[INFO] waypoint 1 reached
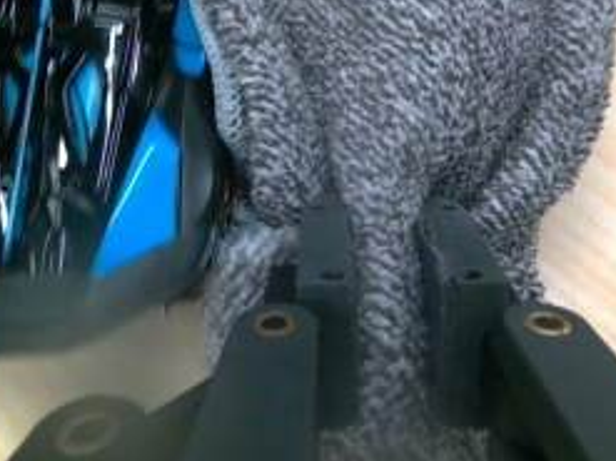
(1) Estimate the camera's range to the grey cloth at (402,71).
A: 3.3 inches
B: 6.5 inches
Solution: A
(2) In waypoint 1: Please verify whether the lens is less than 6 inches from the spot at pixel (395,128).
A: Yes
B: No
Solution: A
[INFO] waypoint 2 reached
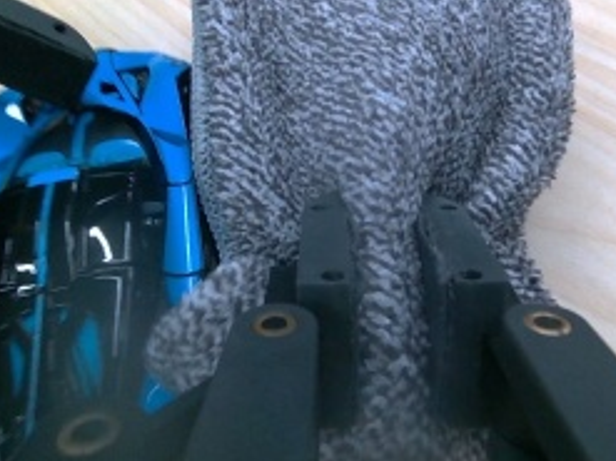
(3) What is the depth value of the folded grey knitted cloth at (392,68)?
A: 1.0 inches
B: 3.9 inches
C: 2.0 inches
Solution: B
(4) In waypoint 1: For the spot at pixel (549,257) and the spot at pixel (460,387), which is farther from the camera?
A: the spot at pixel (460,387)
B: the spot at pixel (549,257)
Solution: B
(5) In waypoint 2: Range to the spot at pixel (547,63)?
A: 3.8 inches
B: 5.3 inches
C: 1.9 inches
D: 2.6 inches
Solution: A
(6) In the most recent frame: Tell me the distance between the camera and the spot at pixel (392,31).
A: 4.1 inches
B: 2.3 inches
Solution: A
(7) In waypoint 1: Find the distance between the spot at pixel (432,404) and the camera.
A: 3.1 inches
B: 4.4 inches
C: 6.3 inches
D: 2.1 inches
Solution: A
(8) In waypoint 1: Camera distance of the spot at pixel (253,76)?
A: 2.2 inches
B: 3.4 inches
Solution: B
